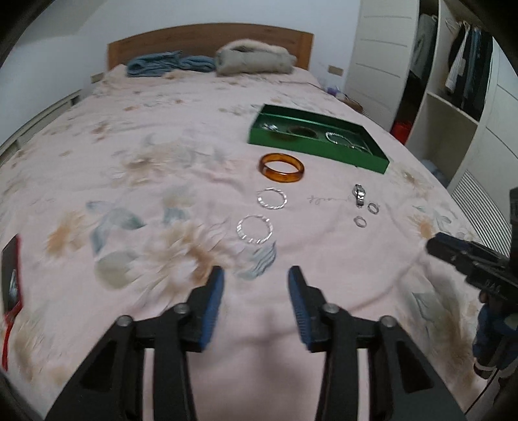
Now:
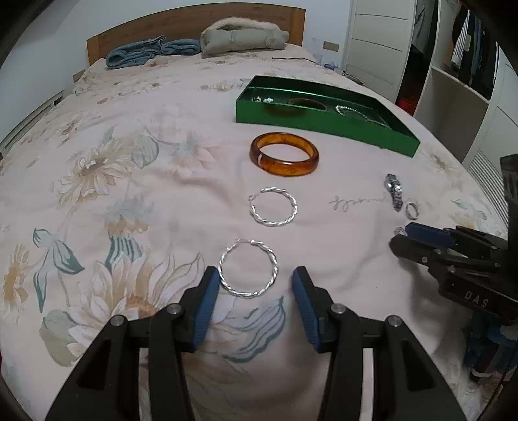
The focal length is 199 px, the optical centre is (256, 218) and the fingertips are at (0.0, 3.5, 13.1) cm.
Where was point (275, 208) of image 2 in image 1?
[273, 199]
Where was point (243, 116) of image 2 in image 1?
[254, 139]
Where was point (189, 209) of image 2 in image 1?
[219, 196]
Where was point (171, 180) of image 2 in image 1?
[206, 178]
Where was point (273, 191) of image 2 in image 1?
[272, 190]
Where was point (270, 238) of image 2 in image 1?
[268, 215]
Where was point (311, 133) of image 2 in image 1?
[302, 154]
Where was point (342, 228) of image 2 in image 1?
[314, 213]
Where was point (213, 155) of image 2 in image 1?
[234, 165]
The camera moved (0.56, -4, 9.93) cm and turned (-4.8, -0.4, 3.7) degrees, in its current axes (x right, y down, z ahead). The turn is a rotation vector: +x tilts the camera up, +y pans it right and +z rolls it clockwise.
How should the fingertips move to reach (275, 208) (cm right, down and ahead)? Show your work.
In image 1: (273, 199)
Lens distortion: small
Corrected for the turn = (273, 199) rotated by (4.8, 0.4, -3.7) degrees = (273, 181)
Parallax in y = 181 - 208 = -27 px
Pixels from centre = 181 - 218 = -37 px
Depth = (focal length * move down - pixels from centre * move ahead) / parallax = (199 * (-4) - (-37) * 9.93) / (-27) = (-796 - (-367.41)) / (-27) = -428.59 / (-27) = 15.9 cm
Right of the camera = (x - centre x) * depth / focal length = (275 - 256) * 15.9 / 199 = 1.5 cm
Down from the camera = (y - centre y) * depth / focal length = (208 - 218) * 15.9 / 199 = -0.8 cm
Offset = (right, down, depth) - fingertips = (1.5, -0.8, 15.9) - (0.0, 3.5, 13.1) = (1.5, -4.3, 2.8) cm
Between the fingers? no
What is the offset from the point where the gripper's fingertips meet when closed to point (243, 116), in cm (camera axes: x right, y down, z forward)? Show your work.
In image 1: (254, 139)
Lens distortion: small
Corrected for the turn = (254, 139) rotated by (4.8, 0.4, -3.7) degrees = (250, 119)
Parallax in x = 250 - 243 = 7 px, too small to triangulate
Depth ≈ 25.2 cm
Right of the camera ≈ -1.8 cm
Down from the camera ≈ -14.2 cm
Offset = (right, down, depth) - fingertips = (-1.8, -14.2, 25.2) - (0.0, 3.5, 13.1) = (-1.8, -17.7, 12.1) cm
Between the fingers? no
